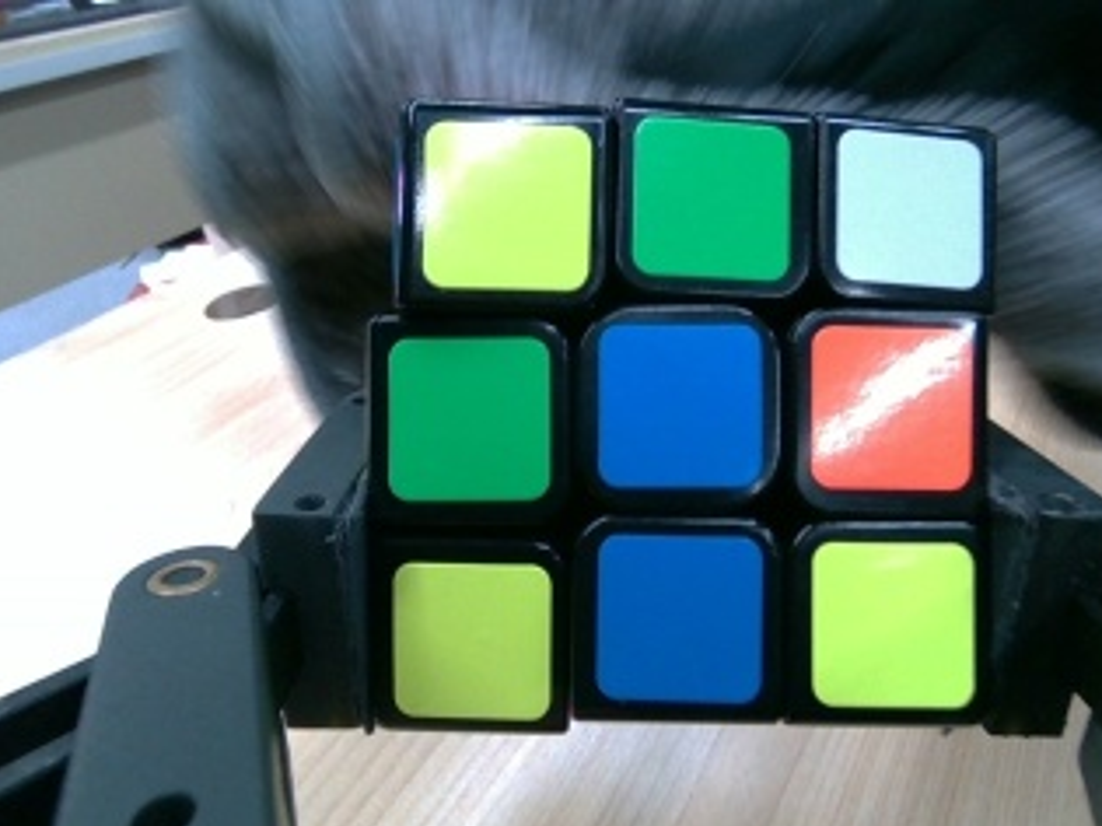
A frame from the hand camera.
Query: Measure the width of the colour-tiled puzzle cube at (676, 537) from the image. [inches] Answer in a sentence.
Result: The width of the colour-tiled puzzle cube at (676, 537) is 2.5 inches.
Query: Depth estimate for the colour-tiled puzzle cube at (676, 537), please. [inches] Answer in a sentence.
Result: The range from the camera to the colour-tiled puzzle cube at (676, 537) is 3.1 inches.
